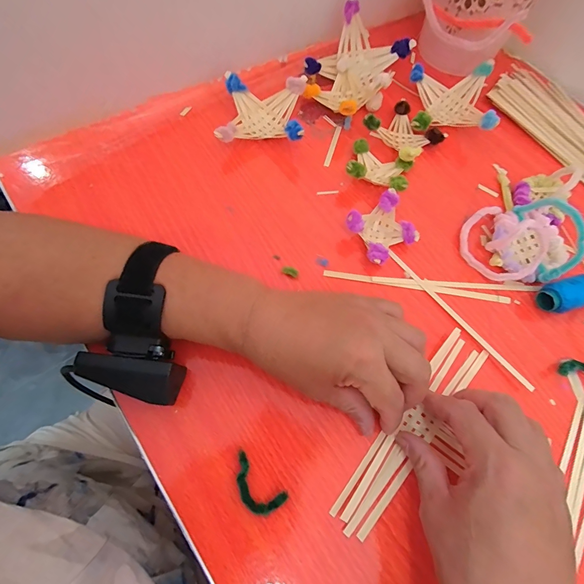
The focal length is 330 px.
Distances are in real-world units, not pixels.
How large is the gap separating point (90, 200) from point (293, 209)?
194 millimetres

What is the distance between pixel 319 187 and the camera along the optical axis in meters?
0.33

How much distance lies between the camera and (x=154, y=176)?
12.85 inches

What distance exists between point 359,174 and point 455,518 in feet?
0.88

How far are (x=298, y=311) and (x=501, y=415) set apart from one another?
0.14 m

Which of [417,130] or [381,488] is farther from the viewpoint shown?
[417,130]

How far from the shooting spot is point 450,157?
35.2 centimetres

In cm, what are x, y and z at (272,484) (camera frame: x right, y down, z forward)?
(-1.4, 13.8, 23.4)

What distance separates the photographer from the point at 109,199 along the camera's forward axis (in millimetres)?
310

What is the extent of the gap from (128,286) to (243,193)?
0.16 m

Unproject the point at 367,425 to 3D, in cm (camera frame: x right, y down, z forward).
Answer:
(5.5, 9.8, 23.8)

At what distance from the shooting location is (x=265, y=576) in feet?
0.71

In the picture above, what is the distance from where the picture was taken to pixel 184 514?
22.5 cm

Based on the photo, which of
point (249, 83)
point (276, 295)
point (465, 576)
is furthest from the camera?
point (249, 83)

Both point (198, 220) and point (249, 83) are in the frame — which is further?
point (249, 83)

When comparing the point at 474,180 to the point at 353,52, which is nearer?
the point at 474,180

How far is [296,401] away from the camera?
10.02 inches

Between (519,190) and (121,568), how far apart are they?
0.45 meters

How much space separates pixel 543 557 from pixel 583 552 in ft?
0.41

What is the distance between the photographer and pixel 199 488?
23.1 centimetres

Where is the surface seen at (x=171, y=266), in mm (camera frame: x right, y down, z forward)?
(-82, -18, 222)

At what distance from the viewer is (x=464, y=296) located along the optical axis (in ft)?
0.97

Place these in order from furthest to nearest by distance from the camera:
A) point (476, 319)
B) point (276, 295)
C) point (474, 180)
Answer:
1. point (474, 180)
2. point (476, 319)
3. point (276, 295)
